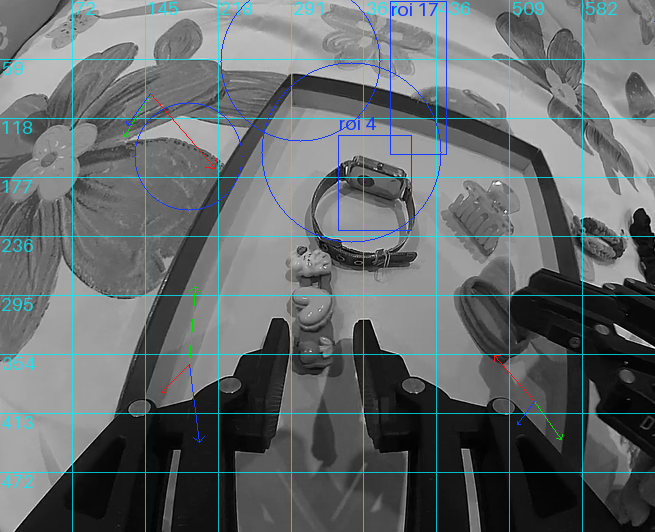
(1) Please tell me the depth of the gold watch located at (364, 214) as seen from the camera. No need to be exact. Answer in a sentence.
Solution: Relative to the camera, the gold watch located at (364, 214) sits at a depth of 17 centimetres.
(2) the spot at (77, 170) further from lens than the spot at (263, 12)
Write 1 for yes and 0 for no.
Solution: 0
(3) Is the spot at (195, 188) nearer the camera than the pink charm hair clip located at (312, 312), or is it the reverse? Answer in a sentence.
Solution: Looking at the spot at (195, 188) and the pink charm hair clip located at (312, 312), the camera sits closer to the pink charm hair clip located at (312, 312).
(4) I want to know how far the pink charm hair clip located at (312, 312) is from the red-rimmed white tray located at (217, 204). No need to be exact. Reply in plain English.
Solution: Straight-line distance, the pink charm hair clip located at (312, 312) to the red-rimmed white tray located at (217, 204): 7 centimetres.
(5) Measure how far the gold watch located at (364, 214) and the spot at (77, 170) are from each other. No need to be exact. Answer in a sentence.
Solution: The straight-line distance between the gold watch located at (364, 214) and the spot at (77, 170) is 19 centimetres.
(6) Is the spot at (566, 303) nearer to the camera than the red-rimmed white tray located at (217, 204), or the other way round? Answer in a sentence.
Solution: Comparing the red-rimmed white tray located at (217, 204) with the spot at (566, 303), the nearer to the camera is the spot at (566, 303).
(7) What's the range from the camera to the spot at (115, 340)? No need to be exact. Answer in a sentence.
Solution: The spot at (115, 340) appears at a camera distance of 11 centimetres.
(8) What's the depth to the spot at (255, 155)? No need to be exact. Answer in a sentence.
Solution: Looking through the camera, the spot at (255, 155) is about 17 centimetres away.
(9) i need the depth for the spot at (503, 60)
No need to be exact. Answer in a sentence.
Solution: The distance from the camera to the spot at (503, 60) is 27 centimetres.
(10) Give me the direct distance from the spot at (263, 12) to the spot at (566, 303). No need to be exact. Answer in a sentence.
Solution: A straight line from the spot at (263, 12) to the spot at (566, 303) would be 33 centimetres long.
